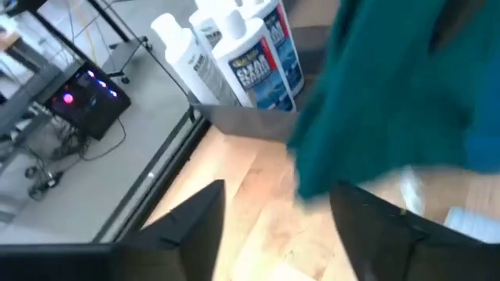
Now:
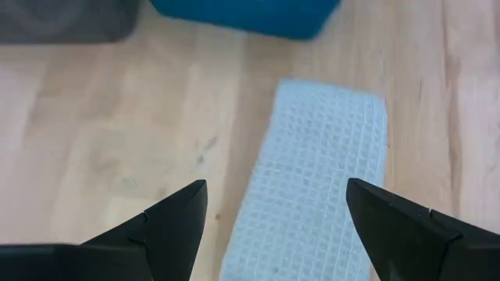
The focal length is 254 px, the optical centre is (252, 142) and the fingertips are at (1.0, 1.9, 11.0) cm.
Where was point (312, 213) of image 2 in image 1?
out of view
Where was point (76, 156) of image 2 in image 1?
[262, 221]
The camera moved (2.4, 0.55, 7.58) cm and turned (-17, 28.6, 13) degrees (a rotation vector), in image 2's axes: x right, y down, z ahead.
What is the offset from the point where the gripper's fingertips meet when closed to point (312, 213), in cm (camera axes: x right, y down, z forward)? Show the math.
Match in image 1: out of view, so can't triangulate
Depth by eye ≈ 19.2 cm
Right of the camera = (x − centre x) × depth ÷ focal length = (312 − 252) × 19.2 ÷ 254 = 4.5 cm
Down from the camera = (y − centre y) × depth ÷ focal length = (213 − 142) × 19.2 ÷ 254 = 5.4 cm
Offset = (right, down, depth) − fingertips = (4.5, 5.4, 19.2) − (1.0, 1.9, 11.0) = (3.5, 3.5, 8.2) cm
Would the fingertips close on that exact spot? no
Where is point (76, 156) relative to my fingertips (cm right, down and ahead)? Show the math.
Match in image 1: (262, 221)
Lens distortion: small
With the camera's turn undone = (262, 221) rotated by (17, -28.6, -13) degrees = (140, 157)
Disparity in x = 140 − 76 = 64 px
Pixels from centre = 140 − 252 = -112 px
Depth = (focal length × move right − pixels from centre × move ahead) ÷ disparity = (254 × 2.4 − (-112) × 7.58) ÷ 64 = (609.6 − (-848.96)) ÷ 64 = 1458.56 ÷ 64 = 22.8 cm
Right of the camera ≈ -16.0 cm
Down from the camera ≈ 1.2 cm
Offset = (right, down, depth) − fingertips = (-16.0, 1.2, 22.8) − (1.0, 1.9, 11.0) = (-17.0, -0.7, 11.8) cm
Would the fingertips close on that exact spot? no
